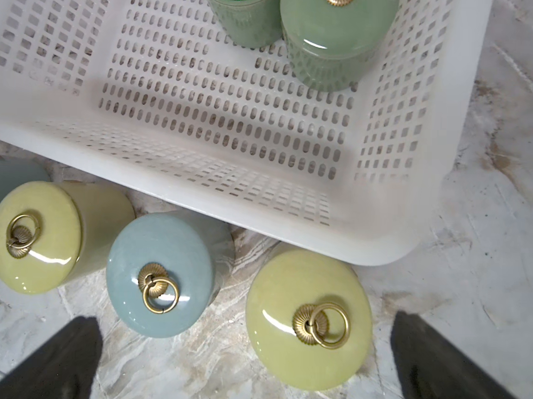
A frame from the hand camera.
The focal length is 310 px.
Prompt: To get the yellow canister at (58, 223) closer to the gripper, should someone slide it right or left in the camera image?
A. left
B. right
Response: B

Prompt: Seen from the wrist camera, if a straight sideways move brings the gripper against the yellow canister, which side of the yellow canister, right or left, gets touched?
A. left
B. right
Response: B

